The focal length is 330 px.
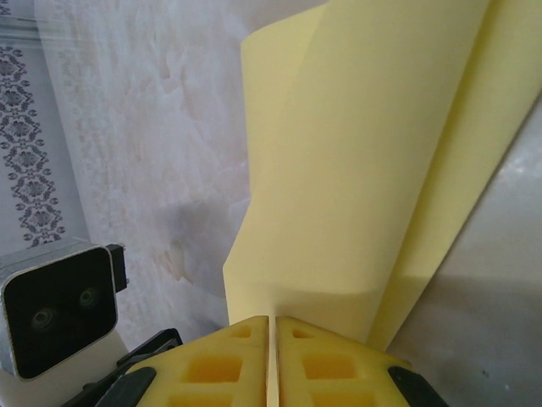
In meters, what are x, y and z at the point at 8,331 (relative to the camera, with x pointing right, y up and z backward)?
(-0.090, -0.042, -0.113)

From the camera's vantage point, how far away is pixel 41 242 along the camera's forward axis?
645 millimetres

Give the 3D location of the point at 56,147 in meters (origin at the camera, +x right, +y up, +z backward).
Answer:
(-0.433, 0.121, -0.664)

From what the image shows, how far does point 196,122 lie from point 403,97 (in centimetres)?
10.0

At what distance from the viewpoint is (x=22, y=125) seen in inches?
25.11

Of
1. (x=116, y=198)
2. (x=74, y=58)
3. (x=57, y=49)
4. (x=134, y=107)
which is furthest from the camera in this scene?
(x=57, y=49)

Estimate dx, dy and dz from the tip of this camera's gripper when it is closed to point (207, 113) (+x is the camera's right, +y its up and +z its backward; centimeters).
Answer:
(-2.6, 7.3, -3.9)

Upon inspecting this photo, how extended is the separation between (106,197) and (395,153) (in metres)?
0.38

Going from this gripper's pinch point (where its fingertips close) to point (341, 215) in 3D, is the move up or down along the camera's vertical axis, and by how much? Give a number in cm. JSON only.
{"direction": "up", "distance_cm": 3.3}

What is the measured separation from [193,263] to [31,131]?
2.144ft

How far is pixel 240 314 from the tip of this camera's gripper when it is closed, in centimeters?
3.0

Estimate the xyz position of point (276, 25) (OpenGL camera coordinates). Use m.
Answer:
(0.001, 0.047, -0.085)

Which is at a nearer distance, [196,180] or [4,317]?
[4,317]

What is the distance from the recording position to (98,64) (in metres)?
0.27

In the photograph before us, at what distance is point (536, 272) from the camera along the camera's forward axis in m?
0.05

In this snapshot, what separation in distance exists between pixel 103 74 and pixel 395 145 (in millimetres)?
269

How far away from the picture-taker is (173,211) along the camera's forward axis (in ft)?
0.63

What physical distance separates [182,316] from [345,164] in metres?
0.18

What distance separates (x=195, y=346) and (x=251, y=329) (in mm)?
14

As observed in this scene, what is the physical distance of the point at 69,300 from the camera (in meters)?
0.13

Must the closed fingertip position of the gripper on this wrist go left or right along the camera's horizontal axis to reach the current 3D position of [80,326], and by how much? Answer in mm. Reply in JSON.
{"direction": "left", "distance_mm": 79}

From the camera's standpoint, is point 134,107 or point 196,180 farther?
point 134,107

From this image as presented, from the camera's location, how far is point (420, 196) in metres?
0.06

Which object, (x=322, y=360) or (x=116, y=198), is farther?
(x=116, y=198)

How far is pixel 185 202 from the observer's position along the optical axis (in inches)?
6.84

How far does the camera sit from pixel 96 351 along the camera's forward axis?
0.489ft

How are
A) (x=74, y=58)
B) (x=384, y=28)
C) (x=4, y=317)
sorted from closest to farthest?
(x=384, y=28) < (x=4, y=317) < (x=74, y=58)
